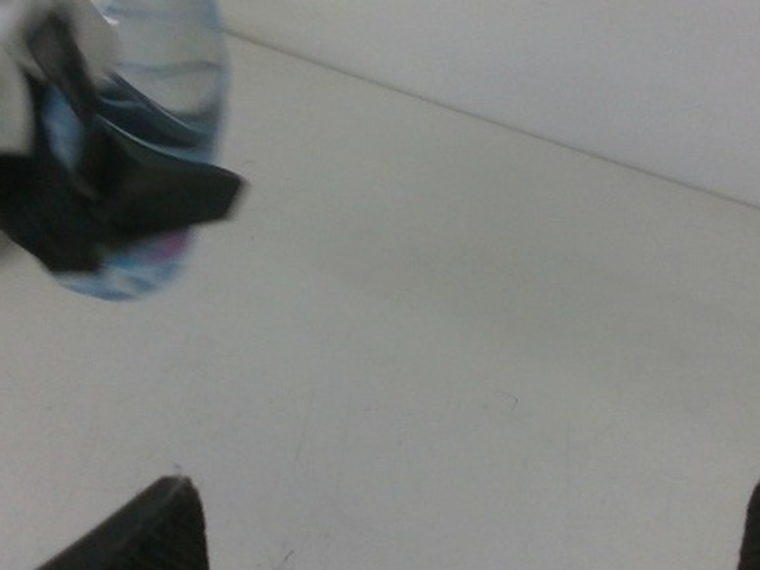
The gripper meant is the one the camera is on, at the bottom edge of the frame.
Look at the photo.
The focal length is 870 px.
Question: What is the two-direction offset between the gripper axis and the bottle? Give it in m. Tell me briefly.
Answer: It needs 0.104 metres to the left and 0.035 metres up.

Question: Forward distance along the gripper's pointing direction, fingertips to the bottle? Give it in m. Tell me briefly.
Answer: About 0.234 metres.

